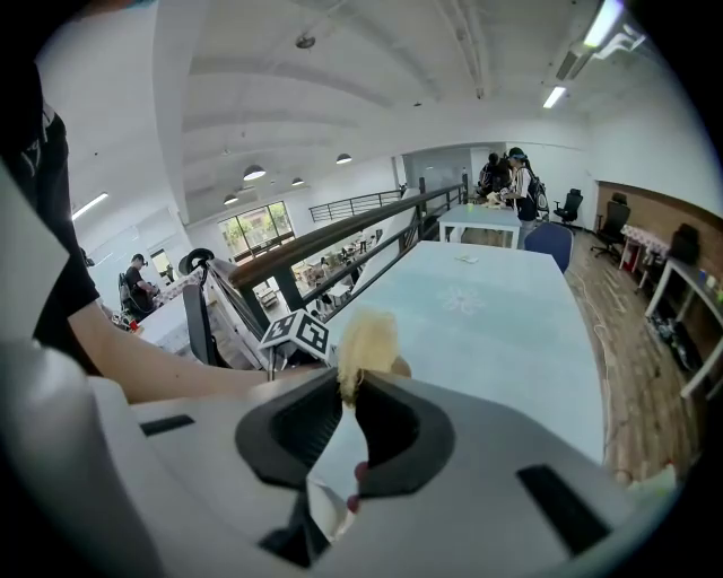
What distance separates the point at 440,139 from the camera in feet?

12

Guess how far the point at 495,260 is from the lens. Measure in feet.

2

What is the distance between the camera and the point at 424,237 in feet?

5

